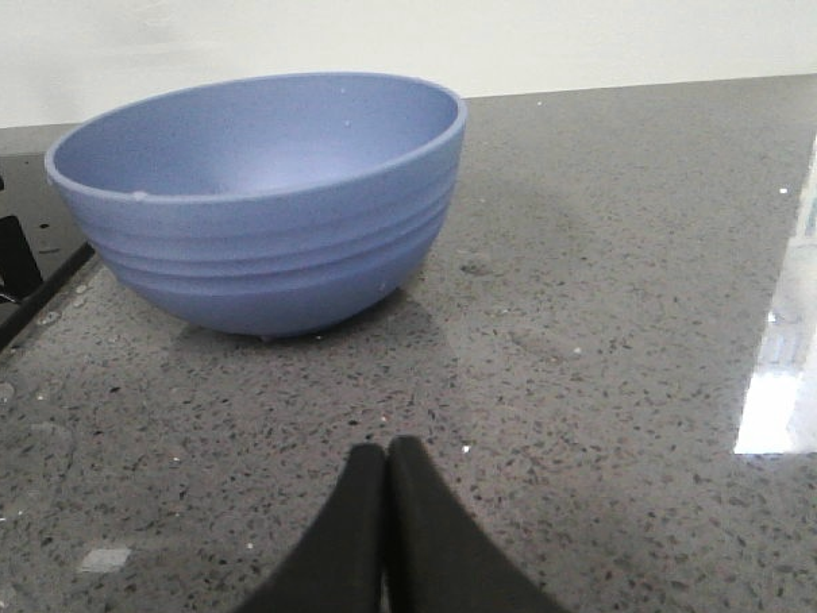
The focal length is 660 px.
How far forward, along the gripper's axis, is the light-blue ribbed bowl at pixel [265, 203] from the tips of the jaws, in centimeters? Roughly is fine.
That'd be 8 centimeters.
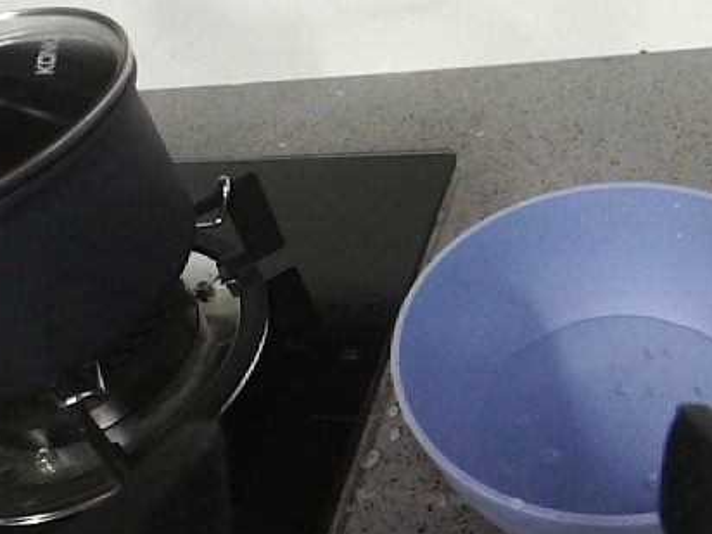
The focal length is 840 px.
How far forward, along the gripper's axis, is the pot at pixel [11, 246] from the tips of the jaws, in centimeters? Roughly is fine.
That'd be 17 centimeters.
